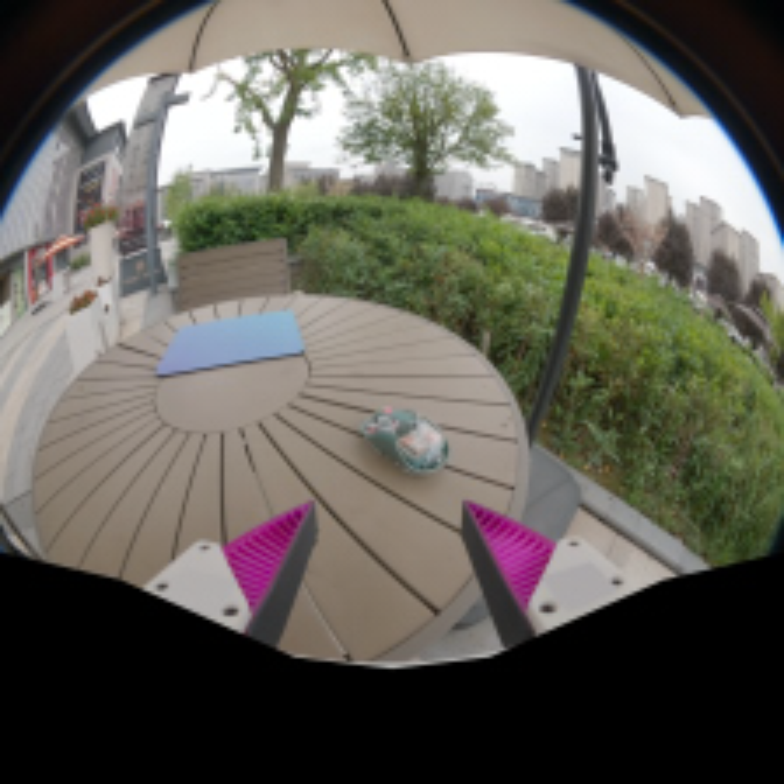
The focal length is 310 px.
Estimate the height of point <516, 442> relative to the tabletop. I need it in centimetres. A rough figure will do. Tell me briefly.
Its height is 0 cm.
